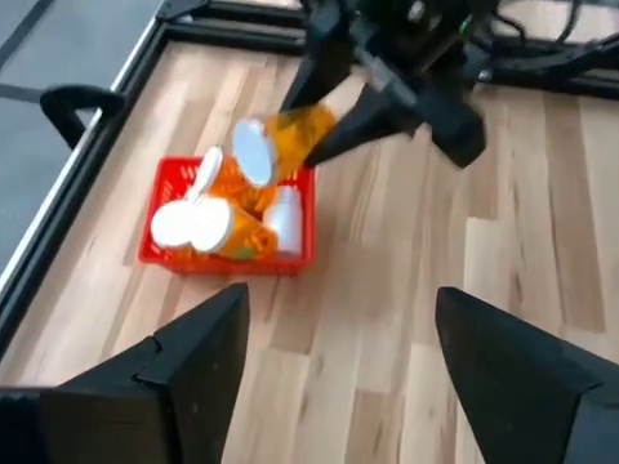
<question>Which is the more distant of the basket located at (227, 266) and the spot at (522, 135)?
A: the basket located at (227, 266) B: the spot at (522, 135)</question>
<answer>B</answer>
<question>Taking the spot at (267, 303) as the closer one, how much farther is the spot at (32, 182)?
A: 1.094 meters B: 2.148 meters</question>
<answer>A</answer>
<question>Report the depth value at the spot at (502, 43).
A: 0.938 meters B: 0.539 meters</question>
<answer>B</answer>
